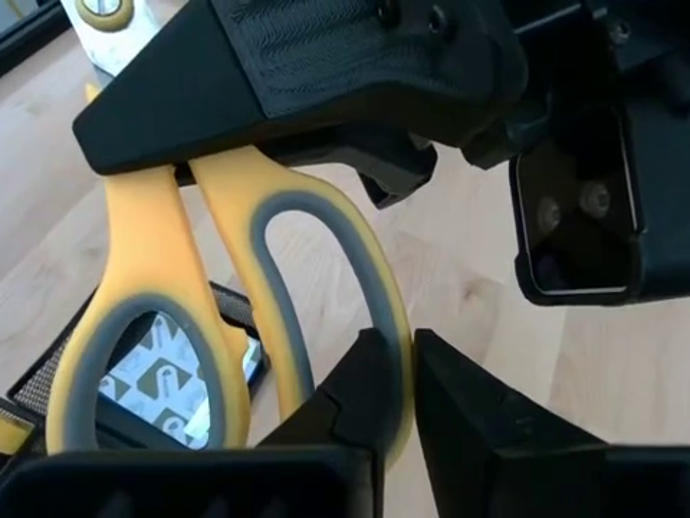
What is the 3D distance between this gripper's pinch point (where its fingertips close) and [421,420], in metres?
0.021

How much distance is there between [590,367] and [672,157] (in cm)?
26.1

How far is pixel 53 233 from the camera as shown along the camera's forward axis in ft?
1.136

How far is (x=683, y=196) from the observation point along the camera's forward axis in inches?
3.74

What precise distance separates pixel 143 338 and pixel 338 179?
0.641 feet

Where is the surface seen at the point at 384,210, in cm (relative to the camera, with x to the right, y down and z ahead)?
(3.2, -3.9, 37.7)

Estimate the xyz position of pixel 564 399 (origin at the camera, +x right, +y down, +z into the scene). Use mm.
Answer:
(144, 92, 303)

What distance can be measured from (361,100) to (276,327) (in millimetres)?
47

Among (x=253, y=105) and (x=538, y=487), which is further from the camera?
(x=253, y=105)

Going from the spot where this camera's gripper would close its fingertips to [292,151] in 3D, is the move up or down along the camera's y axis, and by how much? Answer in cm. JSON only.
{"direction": "up", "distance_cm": 4.5}

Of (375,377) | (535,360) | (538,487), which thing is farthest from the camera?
(535,360)

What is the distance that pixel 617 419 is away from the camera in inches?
11.73

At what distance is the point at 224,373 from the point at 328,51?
0.064 meters

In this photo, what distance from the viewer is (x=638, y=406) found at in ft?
0.995

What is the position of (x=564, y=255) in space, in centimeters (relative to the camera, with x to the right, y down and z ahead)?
(5.6, -0.1, 11.8)

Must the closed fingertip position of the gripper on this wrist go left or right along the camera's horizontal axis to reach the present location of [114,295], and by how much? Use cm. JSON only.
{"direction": "left", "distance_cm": 5.7}

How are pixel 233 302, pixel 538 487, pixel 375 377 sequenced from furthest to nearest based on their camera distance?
pixel 233 302
pixel 375 377
pixel 538 487

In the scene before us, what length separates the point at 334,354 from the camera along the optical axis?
1.017 ft

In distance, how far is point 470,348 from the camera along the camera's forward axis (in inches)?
12.54

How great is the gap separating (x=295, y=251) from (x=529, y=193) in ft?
0.792

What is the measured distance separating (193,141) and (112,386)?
0.790 ft

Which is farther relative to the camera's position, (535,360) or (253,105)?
(535,360)

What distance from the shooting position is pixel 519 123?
0.349 ft

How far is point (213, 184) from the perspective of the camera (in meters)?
0.093

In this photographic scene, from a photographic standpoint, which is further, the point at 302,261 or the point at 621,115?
the point at 302,261

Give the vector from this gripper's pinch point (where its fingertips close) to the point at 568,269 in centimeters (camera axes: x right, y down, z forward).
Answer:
(4.5, -1.8, 0.7)

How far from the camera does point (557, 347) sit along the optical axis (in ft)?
1.058
